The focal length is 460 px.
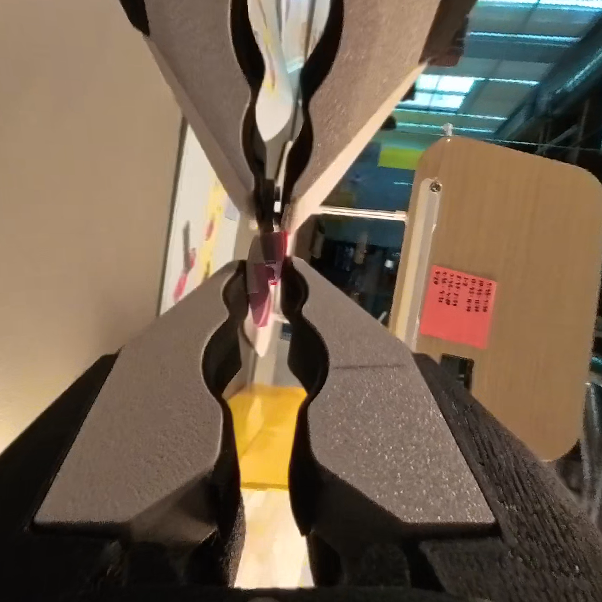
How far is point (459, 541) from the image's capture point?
0.064m

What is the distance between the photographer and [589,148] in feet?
15.318

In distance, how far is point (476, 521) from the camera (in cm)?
6.6

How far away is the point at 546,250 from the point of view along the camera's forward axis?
55.2cm

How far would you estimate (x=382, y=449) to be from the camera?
76mm

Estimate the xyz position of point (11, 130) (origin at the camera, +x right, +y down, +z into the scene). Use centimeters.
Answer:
(-8.7, -5.1, 13.2)

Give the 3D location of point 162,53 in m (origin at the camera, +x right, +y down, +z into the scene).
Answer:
(-0.031, -0.055, 0.101)

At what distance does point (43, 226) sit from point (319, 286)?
3.96 inches

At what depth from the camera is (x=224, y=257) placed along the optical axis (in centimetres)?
35.7

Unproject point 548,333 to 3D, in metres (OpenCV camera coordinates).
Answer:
(0.275, 0.037, 0.543)

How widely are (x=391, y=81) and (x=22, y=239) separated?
12.0 centimetres

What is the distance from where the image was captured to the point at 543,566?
2.41 inches

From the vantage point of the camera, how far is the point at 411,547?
0.063m

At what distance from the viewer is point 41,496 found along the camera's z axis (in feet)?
0.213
